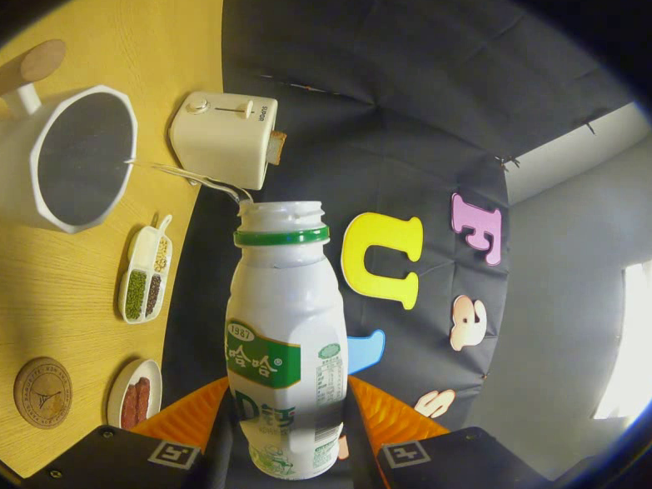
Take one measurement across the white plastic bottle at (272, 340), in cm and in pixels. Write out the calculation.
Real span ≈ 5.1 cm
Edge pixels: (225, 342), (345, 339)
Span in pixels = √((345 − 225)² + (342 − 339)²) = 120 px
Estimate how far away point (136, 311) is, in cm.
43.9
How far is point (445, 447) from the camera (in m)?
0.062
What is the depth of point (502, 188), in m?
1.217
